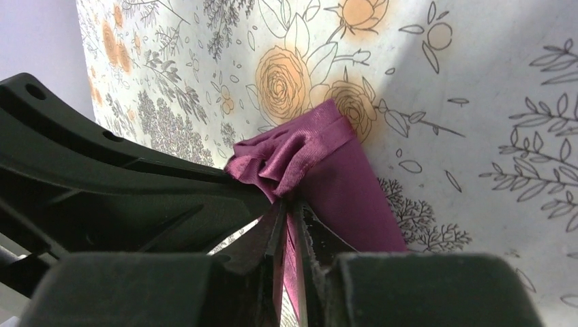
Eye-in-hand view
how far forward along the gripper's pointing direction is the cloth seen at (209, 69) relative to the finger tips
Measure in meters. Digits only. 0.087
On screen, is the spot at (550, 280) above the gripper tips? no
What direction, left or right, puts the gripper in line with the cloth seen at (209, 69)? left
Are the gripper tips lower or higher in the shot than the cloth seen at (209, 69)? lower
